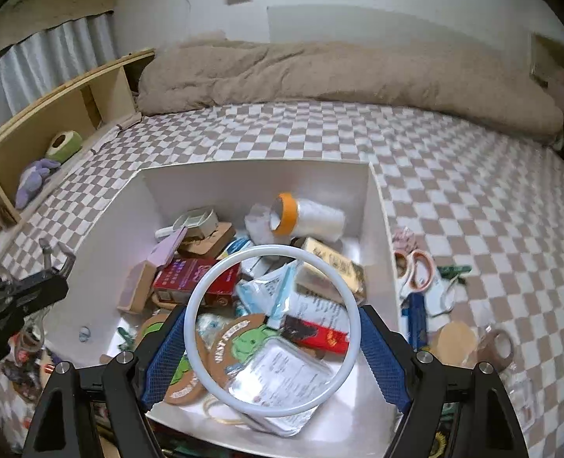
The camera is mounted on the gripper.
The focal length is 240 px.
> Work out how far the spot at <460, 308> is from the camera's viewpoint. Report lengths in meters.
The estimated depth of the spot at <460, 308> from the camera is 0.226 m.
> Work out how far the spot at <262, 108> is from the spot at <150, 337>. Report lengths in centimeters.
Measured in 3D, the distance from the spot at <262, 108> to the spot at <150, 337> is 79.5 cm.
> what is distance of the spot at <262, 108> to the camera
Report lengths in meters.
Measured from the camera, the spot at <262, 108> is 0.735 m away.
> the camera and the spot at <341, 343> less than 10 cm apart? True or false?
False.
